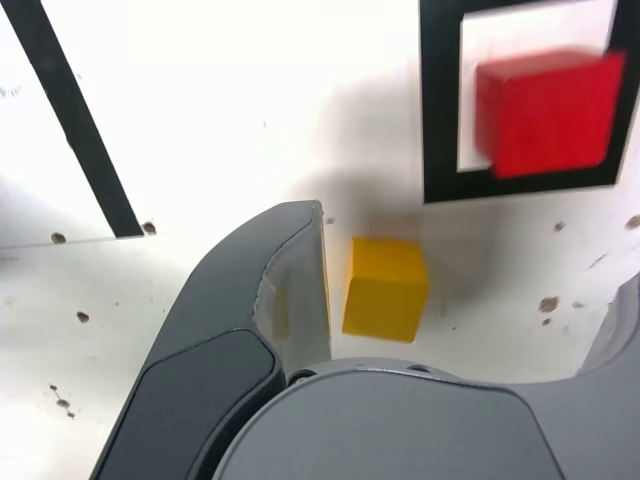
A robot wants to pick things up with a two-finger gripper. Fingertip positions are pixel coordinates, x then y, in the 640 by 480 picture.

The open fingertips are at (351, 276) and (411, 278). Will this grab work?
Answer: No

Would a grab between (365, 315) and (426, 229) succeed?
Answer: Yes

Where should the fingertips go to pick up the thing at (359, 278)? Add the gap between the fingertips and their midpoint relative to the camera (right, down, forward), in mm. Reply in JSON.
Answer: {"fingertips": [[328, 272], [433, 283]], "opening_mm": 62, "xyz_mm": [37, 22, 228]}

